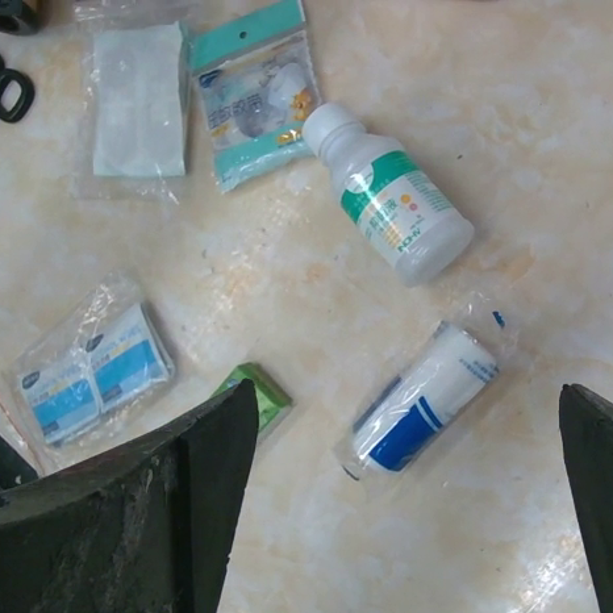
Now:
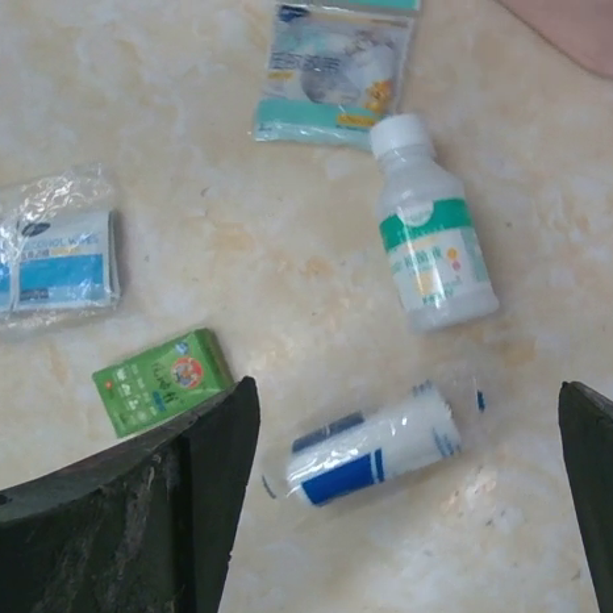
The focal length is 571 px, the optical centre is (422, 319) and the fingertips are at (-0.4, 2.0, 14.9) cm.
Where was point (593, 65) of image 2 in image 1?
out of view
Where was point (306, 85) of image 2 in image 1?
[244, 128]
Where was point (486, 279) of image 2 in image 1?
[449, 207]
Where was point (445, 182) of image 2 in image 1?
[377, 143]
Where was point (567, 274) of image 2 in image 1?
[531, 173]
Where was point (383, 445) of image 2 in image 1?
[424, 393]
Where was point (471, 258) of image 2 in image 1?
[425, 194]
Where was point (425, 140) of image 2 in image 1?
[350, 119]
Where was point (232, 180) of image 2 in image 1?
[221, 234]
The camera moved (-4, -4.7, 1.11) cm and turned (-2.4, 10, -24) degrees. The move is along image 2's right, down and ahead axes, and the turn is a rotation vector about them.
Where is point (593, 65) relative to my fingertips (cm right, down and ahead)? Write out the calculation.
In image 1: out of view, so can't triangulate
Depth ≈ 29.6 cm
Right of the camera ≈ 9.0 cm
Down from the camera ≈ -13.3 cm
From the fingertips = (right, down, depth) - fingertips = (9.0, -13.3, 29.6) - (-0.4, 2.0, 14.9) = (9.4, -15.3, 14.7) cm
If I closed now, would that point be between the fingertips? no
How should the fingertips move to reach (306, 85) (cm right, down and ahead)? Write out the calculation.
In image 1: (244, 128)
Lens distortion: small
With the camera's turn undone = (244, 128) rotated by (2.4, -10, 24) degrees = (235, 7)
Disparity in y = 7 - 85 = -78 px
Pixels from centre = 7 - 319 = -312 px
Depth = (focal length × move down - pixels from centre × move ahead) / disparity = (571 × (-4.7) - (-312) × 1.11) / (-78) = (-2683.7 - (-346.32)) / (-78) = -2337.38 / (-78) = 30.0 cm
Right of the camera = (x - centre x) × depth / focal length = (306 - 422) × 30.0 / 571 = -6.1 cm
Down from the camera = (y - centre y) × depth / focal length = (85 - 319) × 30.0 / 571 = -12.3 cm
From the fingertips = (right, down, depth) - fingertips = (-6.1, -12.3, 30.0) - (-0.4, 2.0, 14.9) = (-5.7, -14.3, 15.1) cm
If I closed now, would that point be between the fingertips? no
